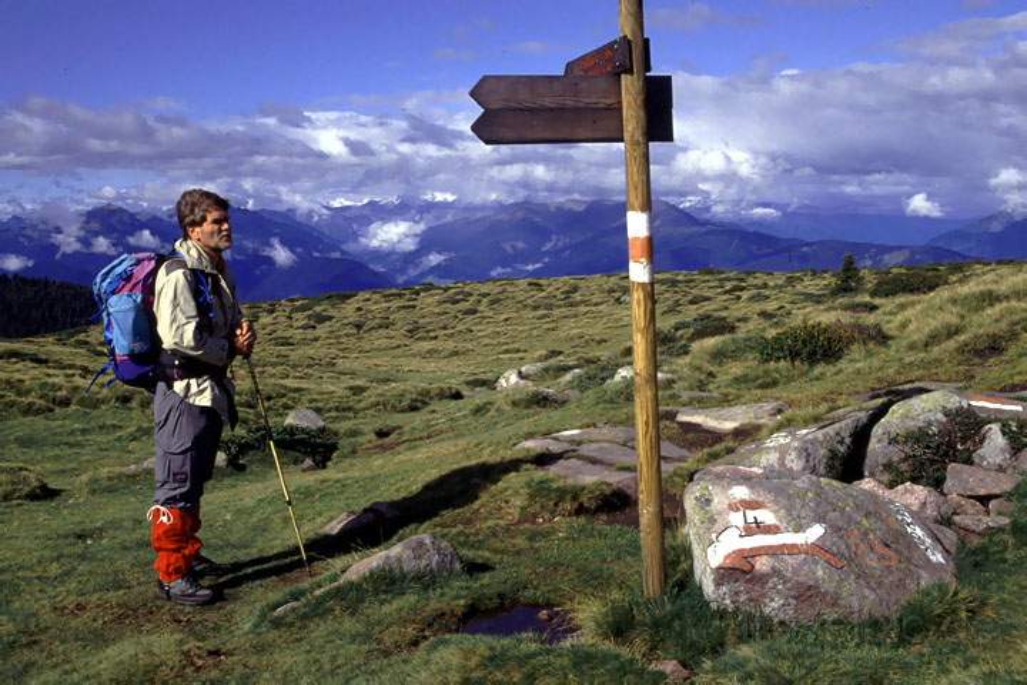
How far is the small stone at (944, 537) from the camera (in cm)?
705.1
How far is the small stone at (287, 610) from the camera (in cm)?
687.9
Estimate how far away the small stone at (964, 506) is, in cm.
803.9
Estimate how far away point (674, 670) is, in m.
5.082
